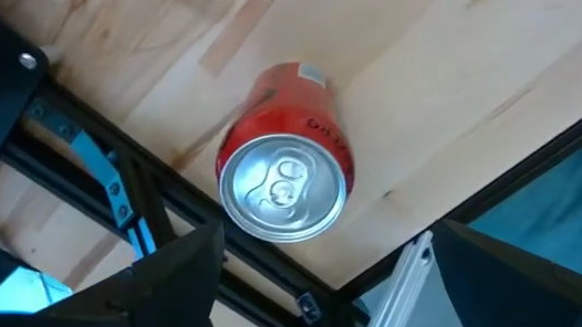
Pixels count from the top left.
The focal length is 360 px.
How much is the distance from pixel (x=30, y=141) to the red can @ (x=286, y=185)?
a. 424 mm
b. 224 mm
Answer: b
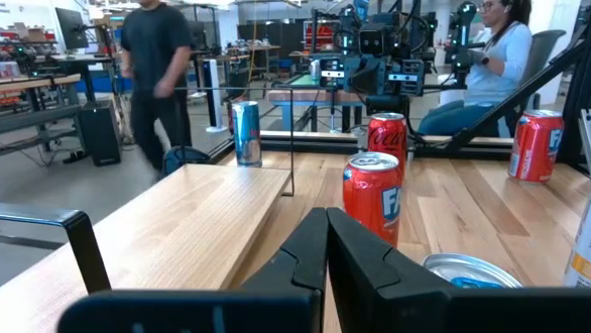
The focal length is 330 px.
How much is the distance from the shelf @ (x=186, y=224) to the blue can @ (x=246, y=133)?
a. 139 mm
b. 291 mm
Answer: b
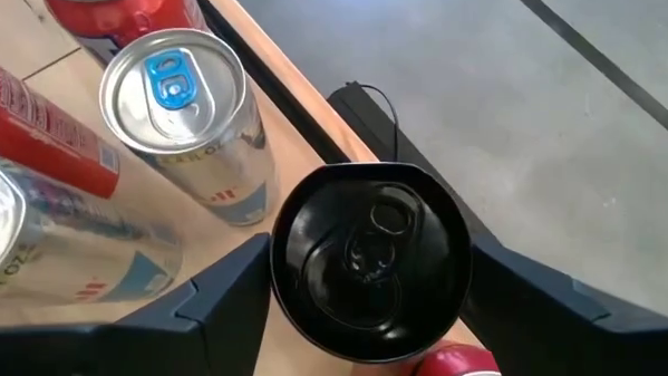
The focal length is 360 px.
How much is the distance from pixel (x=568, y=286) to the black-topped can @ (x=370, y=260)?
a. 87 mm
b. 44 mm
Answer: b
